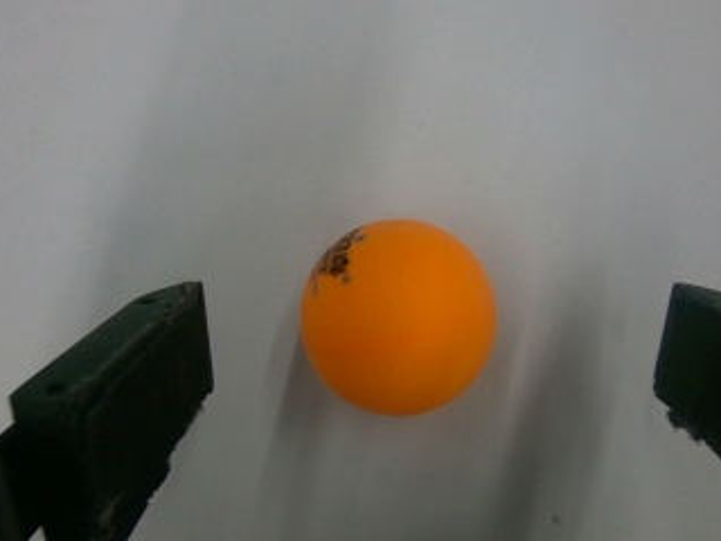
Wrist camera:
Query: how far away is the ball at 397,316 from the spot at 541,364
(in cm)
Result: ~5 cm
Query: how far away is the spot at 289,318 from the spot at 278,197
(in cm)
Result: ~3 cm
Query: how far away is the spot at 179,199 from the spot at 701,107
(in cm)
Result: ~14 cm
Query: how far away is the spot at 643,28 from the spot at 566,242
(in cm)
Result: ~6 cm
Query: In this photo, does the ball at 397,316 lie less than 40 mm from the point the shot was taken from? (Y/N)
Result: N
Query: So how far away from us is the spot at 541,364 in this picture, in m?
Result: Depth: 0.12 m.
